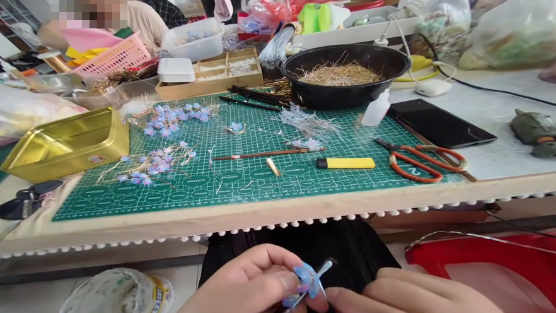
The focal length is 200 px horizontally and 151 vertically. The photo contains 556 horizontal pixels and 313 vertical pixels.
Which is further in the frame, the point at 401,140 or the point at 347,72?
the point at 347,72

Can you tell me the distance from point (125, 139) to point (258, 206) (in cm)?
34.9

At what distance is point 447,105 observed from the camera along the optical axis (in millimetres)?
419

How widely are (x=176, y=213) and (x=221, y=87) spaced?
0.471m

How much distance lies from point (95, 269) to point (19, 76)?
4.060 ft

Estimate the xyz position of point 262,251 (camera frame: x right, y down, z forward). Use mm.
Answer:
(-14, 111, 163)

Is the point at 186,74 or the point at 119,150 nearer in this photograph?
the point at 119,150

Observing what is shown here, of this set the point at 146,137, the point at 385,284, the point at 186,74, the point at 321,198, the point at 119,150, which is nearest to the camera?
the point at 385,284

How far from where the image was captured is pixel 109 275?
62.1 cm

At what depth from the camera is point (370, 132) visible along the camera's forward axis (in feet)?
1.289

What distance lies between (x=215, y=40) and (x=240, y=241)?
0.762m

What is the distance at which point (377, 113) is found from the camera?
0.387 meters

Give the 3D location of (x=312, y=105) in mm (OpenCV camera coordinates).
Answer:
(68, -142, 465)

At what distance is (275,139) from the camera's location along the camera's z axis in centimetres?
38.9

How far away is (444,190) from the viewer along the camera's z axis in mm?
297

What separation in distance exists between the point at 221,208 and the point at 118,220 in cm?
15.7

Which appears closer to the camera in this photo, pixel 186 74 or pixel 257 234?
pixel 257 234

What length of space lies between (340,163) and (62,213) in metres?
0.457

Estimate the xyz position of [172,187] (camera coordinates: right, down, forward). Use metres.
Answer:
(-0.171, 0.067, 0.297)

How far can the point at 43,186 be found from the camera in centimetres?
29.1

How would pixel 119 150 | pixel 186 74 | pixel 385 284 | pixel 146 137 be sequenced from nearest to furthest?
pixel 385 284
pixel 119 150
pixel 146 137
pixel 186 74

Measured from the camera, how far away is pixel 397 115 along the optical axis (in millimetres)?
420

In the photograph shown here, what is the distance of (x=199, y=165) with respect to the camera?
1.102 ft
